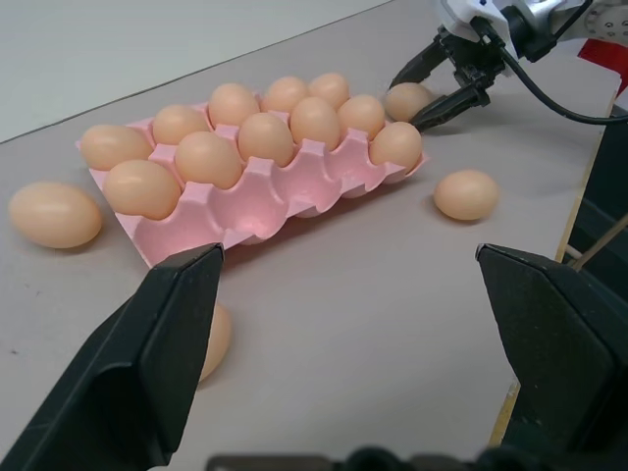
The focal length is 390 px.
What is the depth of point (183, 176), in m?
0.240
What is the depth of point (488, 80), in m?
0.346
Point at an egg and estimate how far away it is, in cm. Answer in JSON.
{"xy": [55, 215], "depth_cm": 21.3}
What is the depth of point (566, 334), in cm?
6.9
